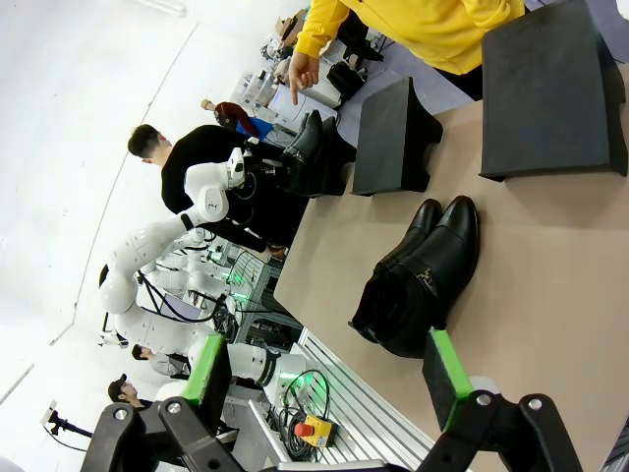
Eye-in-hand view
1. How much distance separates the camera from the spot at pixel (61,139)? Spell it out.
Fourteen feet.
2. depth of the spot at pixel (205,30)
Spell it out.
Sixteen feet.
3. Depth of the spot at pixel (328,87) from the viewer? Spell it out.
Thirteen feet.
